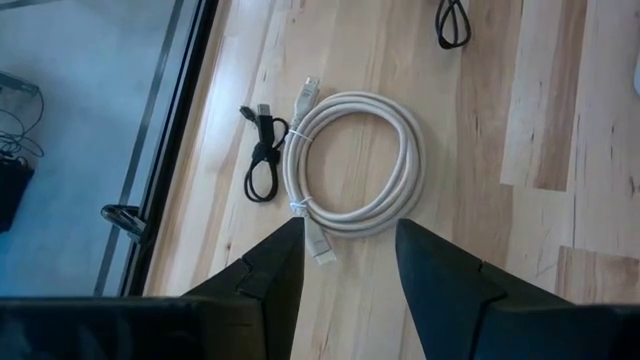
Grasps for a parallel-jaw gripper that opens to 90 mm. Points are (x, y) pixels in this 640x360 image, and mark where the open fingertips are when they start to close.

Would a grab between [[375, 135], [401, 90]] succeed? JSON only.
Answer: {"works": true}

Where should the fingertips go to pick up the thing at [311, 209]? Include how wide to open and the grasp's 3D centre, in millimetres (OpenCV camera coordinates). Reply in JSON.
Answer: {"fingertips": [[300, 238], [328, 193]], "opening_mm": 52, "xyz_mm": [-8, 32, 316]}

